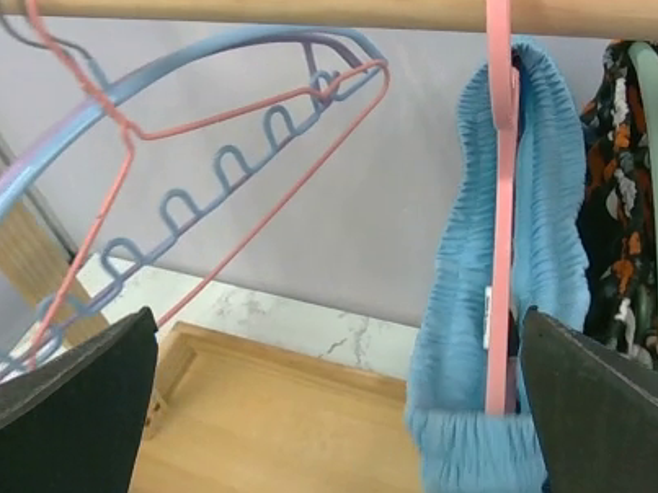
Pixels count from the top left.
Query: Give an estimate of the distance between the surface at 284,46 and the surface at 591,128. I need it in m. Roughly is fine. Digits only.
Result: 0.33
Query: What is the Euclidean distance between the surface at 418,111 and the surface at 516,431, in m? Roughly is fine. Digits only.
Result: 0.40
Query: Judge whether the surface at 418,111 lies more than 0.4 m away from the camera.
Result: Yes.
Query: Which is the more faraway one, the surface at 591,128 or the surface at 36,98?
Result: surface at 36,98
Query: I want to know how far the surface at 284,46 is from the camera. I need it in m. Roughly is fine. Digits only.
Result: 0.60
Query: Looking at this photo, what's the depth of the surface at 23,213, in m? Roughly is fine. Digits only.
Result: 0.55
